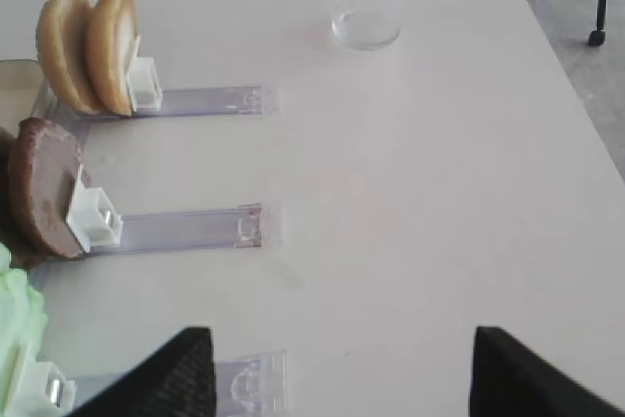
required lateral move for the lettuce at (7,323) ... left
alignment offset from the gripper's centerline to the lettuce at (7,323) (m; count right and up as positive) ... (-0.16, -0.06)
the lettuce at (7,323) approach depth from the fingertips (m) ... 0.12
